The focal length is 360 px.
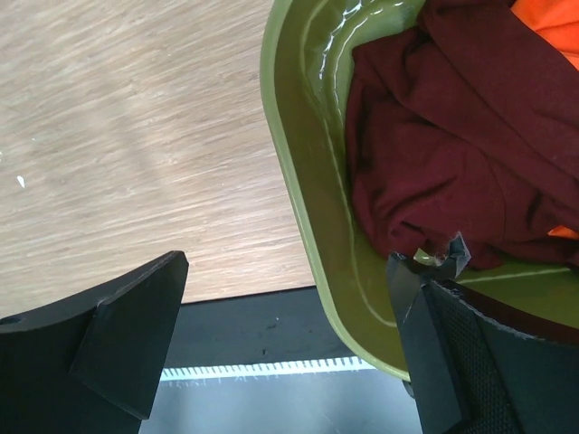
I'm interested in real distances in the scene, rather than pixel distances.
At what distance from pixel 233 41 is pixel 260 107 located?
6.8 cm

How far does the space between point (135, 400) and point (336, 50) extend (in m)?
0.292

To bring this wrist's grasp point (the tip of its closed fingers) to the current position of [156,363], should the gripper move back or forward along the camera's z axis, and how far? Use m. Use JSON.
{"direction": "back", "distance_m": 0.029}

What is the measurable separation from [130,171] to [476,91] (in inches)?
14.86

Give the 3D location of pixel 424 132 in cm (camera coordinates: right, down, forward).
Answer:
(10.1, -6.4, 26.7)

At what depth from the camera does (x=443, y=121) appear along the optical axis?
26.0cm

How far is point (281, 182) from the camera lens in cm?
39.1

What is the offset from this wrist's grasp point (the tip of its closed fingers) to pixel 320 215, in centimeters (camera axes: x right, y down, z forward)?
(2.3, -1.9, 8.6)

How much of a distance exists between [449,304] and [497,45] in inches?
8.87

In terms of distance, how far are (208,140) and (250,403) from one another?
38.9cm

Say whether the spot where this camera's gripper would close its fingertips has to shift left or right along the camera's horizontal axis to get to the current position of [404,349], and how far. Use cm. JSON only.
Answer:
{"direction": "right", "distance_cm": 4.4}

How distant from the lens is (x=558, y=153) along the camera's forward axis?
25.0 centimetres

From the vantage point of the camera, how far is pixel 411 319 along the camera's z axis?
121 millimetres

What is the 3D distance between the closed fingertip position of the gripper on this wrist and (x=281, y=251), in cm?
27.6

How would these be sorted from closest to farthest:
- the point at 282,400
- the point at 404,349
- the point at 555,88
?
1. the point at 404,349
2. the point at 555,88
3. the point at 282,400

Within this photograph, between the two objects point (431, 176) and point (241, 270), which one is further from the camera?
point (241, 270)

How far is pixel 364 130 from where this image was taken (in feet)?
0.990

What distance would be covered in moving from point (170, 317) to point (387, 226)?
0.207 meters

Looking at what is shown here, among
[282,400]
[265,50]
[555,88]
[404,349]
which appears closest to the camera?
[404,349]

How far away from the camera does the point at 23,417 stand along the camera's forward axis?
65 millimetres

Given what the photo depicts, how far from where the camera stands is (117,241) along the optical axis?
480 mm

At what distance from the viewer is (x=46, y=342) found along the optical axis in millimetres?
66

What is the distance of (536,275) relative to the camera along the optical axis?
0.353 meters

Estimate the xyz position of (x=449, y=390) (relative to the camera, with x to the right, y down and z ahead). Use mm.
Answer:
(42, 46, 92)

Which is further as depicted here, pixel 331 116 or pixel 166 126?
pixel 166 126

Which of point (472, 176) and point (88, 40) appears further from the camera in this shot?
point (88, 40)

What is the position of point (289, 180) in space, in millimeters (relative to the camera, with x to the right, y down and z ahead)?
(-1, -21, 204)
